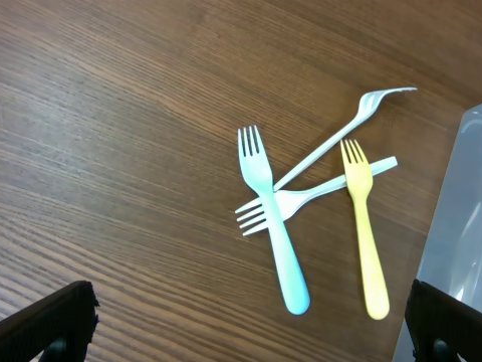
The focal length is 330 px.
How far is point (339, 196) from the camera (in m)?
0.29
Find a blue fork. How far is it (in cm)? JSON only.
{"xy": [272, 231], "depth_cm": 26.6}
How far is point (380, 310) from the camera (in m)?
0.28
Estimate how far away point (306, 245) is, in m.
0.28
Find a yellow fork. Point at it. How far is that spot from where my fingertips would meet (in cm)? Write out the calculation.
Where the fingertips would meet: at (249, 297), depth ≈ 9.5 cm
Yellow fork: at (364, 236), depth ≈ 28.6 cm
Ahead = object depth − fingertip depth = 28.6 − 9.5 = 19.1 cm
Right of the fingertips ≈ 9.9 cm
Down from the fingertips ≈ 1.5 cm
Straight-line distance = √(ahead² + right² + down²) = √(19.1² + 9.9² + 1.5²) = 21.6 cm
